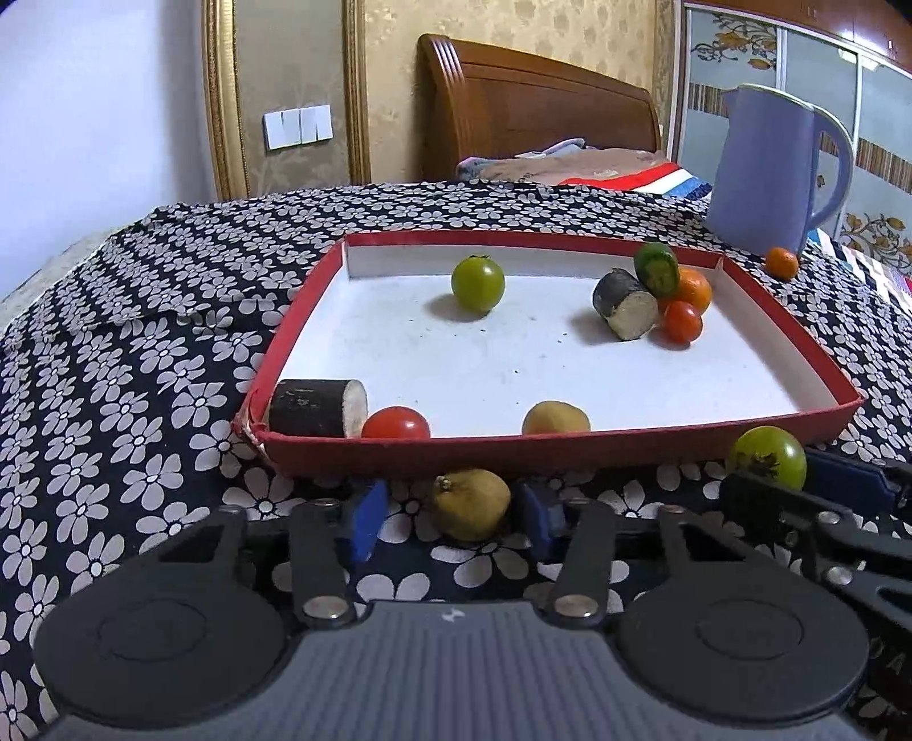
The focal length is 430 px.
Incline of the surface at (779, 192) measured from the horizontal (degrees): 82 degrees
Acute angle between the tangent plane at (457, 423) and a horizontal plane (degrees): 1 degree
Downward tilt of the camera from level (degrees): 37 degrees
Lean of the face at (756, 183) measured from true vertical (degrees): 9 degrees
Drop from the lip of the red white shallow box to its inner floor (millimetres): 32 millimeters
